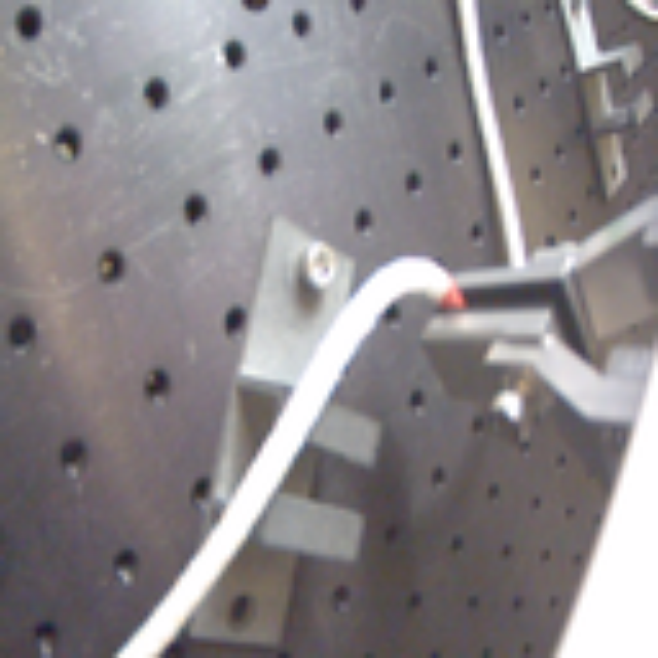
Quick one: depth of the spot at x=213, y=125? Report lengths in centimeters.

13.0 cm.

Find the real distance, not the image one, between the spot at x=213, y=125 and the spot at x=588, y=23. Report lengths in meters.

0.210 m.

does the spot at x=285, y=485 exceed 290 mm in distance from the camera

No.

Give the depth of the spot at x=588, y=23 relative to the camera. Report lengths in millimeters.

239 mm.

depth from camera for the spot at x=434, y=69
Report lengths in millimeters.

180 mm.

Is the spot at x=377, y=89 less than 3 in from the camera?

No.

